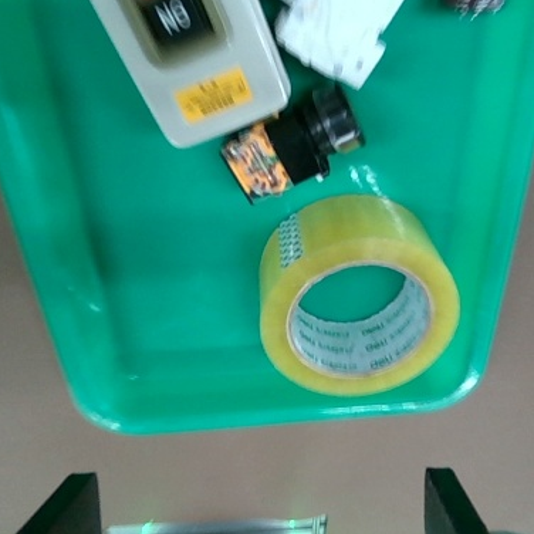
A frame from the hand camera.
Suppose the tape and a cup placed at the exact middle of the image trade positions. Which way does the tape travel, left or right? left
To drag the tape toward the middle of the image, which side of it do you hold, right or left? left
